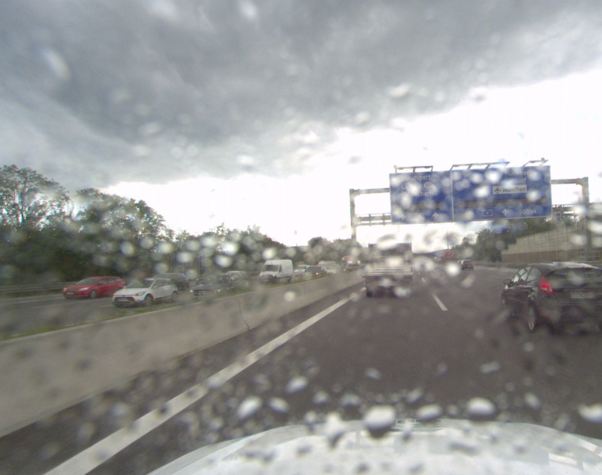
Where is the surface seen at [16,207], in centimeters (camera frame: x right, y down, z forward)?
(-4129, -421, 7720)

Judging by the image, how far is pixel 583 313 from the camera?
19.7ft

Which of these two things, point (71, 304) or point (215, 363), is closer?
point (215, 363)

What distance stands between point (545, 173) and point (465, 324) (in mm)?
39032

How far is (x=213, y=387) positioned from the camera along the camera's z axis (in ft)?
18.4

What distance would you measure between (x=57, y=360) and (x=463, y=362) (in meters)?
5.00

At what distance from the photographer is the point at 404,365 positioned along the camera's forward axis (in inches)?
237

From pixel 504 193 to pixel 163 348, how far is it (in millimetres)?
42185

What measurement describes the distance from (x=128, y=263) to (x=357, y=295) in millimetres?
72705

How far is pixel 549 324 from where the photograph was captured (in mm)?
6233

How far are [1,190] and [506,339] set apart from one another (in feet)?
268

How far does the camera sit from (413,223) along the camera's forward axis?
4403cm

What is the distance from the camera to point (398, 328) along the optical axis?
931cm

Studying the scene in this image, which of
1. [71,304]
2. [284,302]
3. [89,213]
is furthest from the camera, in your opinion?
[89,213]

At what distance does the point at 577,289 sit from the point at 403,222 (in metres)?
38.8

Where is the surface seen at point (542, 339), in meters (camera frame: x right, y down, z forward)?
(4.49, 1.87, 7.11)

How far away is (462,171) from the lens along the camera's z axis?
140 feet

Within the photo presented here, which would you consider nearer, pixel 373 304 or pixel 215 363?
pixel 215 363

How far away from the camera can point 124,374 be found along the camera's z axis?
6.14 m

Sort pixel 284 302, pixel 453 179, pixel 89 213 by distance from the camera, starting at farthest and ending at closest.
1. pixel 89 213
2. pixel 453 179
3. pixel 284 302

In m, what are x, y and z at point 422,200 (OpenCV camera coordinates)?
(13.10, -3.96, 43.92)

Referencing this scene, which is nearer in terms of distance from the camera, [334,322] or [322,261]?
[334,322]

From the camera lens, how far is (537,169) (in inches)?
1606
